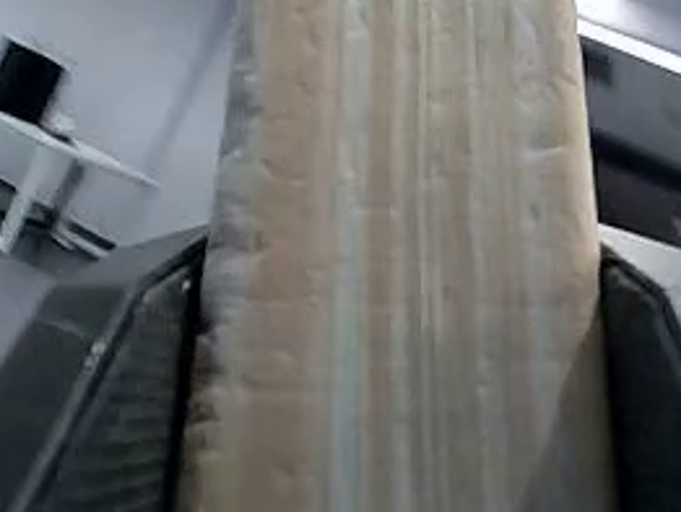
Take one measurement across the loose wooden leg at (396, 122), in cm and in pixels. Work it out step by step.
Real span ≈ 3.9 cm
Endpoints: (225, 134), (586, 110)
Apparent span = √((586 − 225)² + (134 − 110)²) = 362 px
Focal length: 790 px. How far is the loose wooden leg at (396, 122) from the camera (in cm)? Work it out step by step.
Depth = focal length × real span / apparent span = 790 × 3.9 / 362 = 8.5 cm
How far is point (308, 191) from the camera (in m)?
0.081
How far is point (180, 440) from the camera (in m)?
0.075
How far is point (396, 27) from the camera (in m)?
0.090
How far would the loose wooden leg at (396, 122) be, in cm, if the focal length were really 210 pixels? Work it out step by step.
Depth = focal length × real span / apparent span = 210 × 3.9 / 362 = 2.3 cm
